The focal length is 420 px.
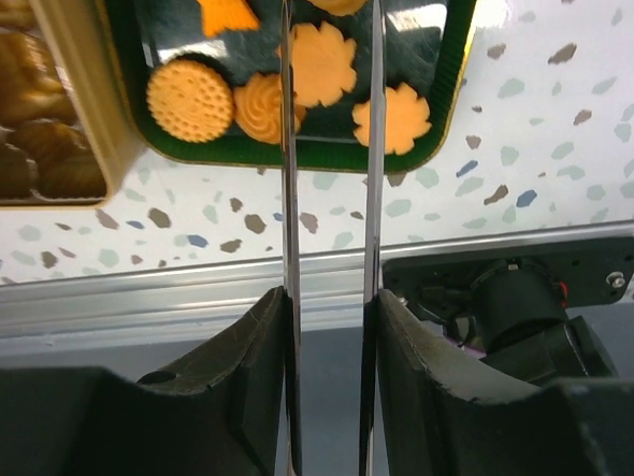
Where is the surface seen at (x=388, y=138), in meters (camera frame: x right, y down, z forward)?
(0.042, -0.059, 0.250)

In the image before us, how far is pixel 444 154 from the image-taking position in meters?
0.276

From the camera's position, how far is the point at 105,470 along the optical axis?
0.039m

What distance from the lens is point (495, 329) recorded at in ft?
0.935

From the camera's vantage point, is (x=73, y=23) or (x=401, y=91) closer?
(x=73, y=23)

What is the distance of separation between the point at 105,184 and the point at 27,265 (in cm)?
16.6

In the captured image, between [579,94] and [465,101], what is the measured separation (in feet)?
0.223

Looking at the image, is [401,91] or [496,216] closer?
[401,91]

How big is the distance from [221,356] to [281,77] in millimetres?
169

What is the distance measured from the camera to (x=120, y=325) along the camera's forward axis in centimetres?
39.8

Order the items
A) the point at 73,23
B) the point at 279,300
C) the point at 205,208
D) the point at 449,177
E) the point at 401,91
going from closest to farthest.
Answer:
the point at 279,300, the point at 73,23, the point at 401,91, the point at 449,177, the point at 205,208

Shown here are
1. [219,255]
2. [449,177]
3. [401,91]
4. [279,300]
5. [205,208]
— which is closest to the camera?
[279,300]

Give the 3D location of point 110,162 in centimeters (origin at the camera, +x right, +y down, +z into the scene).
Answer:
(-11.0, -4.0, 22.9)

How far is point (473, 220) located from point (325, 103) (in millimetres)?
147

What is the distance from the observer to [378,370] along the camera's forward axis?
13.2cm

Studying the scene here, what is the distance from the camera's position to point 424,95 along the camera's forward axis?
0.247 m

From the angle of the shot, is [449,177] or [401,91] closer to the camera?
[401,91]

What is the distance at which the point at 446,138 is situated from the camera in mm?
269

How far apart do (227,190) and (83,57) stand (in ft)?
0.391

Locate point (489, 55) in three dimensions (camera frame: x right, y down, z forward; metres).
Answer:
(0.097, -0.103, 0.235)

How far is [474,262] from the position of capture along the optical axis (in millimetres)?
323

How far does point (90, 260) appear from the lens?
1.145ft
